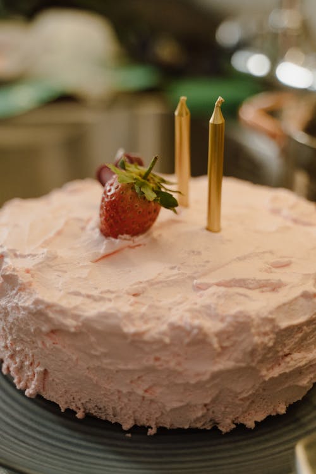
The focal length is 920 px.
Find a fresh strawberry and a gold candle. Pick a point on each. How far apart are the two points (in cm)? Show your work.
Fresh strawberry: pixel (133, 200), depth: about 39.6 cm
Gold candle: pixel (215, 167), depth: about 40.9 cm
Offset in the image plane: about 3.9 cm
Depth offset = 40.9 - 39.6 = 1.3 cm
Straight-line distance = sqrt(offset in the image plane^2 + depth offset^2) = sqrt(3.9^2 + 1.3^2) = 4.1 cm
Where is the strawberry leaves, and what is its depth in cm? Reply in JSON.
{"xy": [146, 182], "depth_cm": 39.6}
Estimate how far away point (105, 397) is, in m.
0.38
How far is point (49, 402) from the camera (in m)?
0.40
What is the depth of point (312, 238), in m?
0.43
